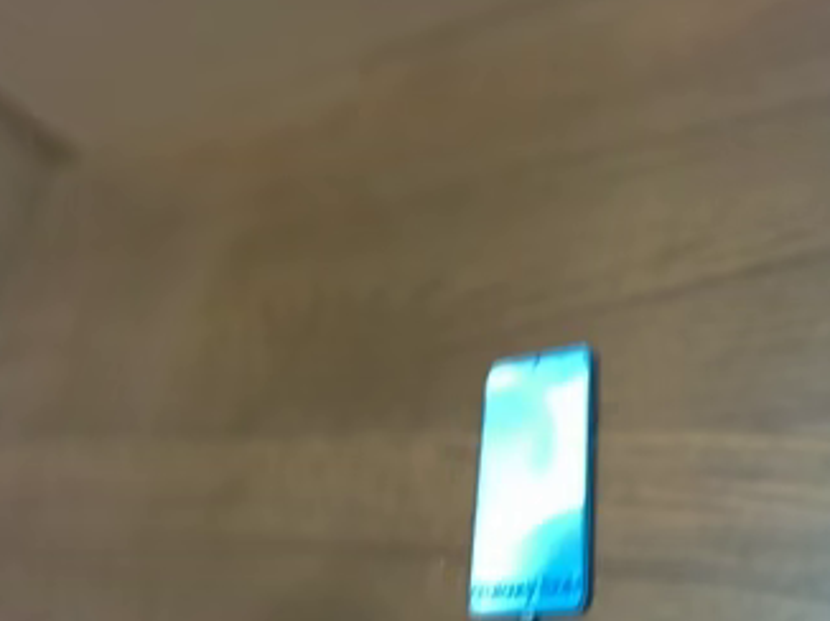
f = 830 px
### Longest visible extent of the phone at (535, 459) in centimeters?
16.0 centimeters.

